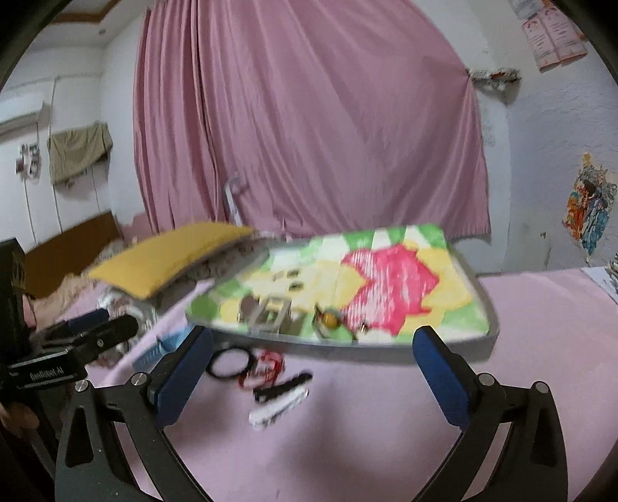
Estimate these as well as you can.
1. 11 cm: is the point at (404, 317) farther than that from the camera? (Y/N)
Y
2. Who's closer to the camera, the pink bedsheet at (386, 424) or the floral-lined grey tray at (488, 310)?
the pink bedsheet
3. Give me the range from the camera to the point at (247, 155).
approximately 133.6 cm
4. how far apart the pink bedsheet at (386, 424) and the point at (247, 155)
approximately 149.3 cm
